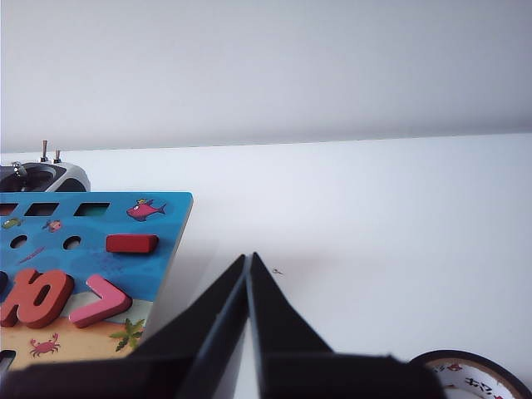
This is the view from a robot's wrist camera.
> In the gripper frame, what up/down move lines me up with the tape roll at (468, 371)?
8.1 centimeters down.
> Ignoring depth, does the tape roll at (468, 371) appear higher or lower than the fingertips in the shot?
Lower.
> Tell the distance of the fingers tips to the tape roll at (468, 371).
13.7 centimeters.
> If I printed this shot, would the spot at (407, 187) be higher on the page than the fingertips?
Yes.
